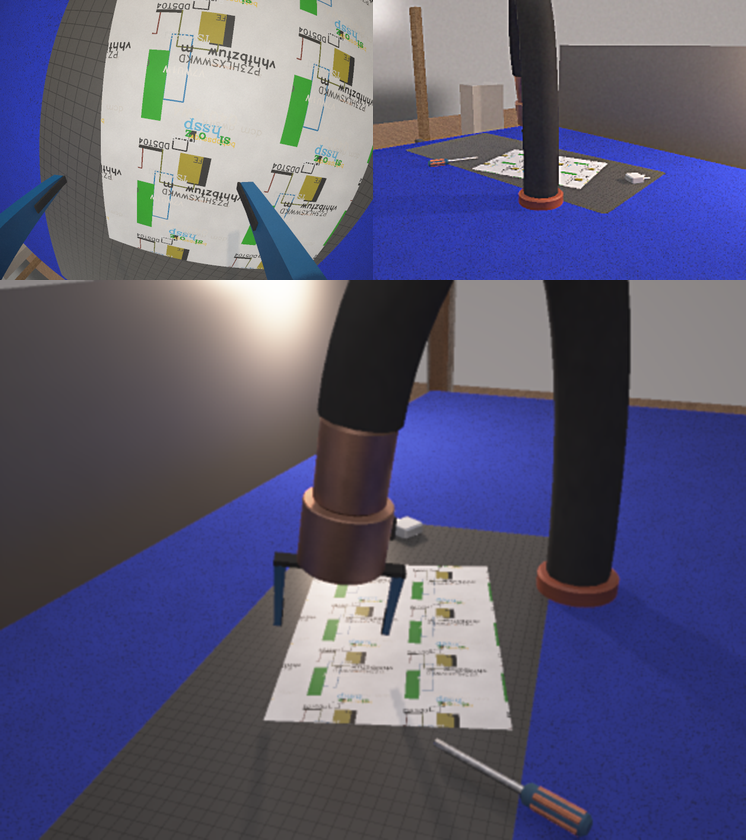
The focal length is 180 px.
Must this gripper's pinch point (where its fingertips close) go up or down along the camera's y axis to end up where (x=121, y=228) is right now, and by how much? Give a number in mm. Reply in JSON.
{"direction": "down", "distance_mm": 57}

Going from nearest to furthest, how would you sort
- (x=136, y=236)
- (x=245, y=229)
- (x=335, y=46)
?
1. (x=335, y=46)
2. (x=245, y=229)
3. (x=136, y=236)

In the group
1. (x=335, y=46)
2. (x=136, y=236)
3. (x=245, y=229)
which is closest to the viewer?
(x=335, y=46)

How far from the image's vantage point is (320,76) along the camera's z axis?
85 mm

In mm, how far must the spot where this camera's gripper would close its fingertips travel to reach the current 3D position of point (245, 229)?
89

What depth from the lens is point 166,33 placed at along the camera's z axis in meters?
0.094

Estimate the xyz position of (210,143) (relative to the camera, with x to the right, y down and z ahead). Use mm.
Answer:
(15, 2, 109)

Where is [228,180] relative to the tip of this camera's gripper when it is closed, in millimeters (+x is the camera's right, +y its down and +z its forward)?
(49, 4, 26)

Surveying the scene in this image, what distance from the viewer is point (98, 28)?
0.099 meters

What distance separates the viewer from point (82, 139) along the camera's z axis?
0.405ft

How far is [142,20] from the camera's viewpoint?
0.307 ft

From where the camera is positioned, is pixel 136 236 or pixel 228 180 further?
pixel 136 236

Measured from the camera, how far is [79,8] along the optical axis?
0.095 metres

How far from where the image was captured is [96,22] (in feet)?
0.320

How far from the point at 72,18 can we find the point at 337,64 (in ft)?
0.631

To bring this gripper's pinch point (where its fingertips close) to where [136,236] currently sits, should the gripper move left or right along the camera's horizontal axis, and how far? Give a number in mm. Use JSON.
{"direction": "left", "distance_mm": 23}

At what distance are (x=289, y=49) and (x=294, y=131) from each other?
50 mm

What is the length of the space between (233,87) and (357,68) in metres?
0.094

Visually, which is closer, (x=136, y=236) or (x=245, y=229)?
(x=245, y=229)

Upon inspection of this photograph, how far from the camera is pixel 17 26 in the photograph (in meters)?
0.106

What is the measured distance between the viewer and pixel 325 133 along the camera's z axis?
0.094 m

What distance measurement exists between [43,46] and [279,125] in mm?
195

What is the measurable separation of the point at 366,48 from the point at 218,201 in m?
0.159

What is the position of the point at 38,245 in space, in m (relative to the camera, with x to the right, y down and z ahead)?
(-0.269, 0.192, 0.210)

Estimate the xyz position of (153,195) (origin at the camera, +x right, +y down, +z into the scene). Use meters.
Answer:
(-0.024, 0.040, 0.126)

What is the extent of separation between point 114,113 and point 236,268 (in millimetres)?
172
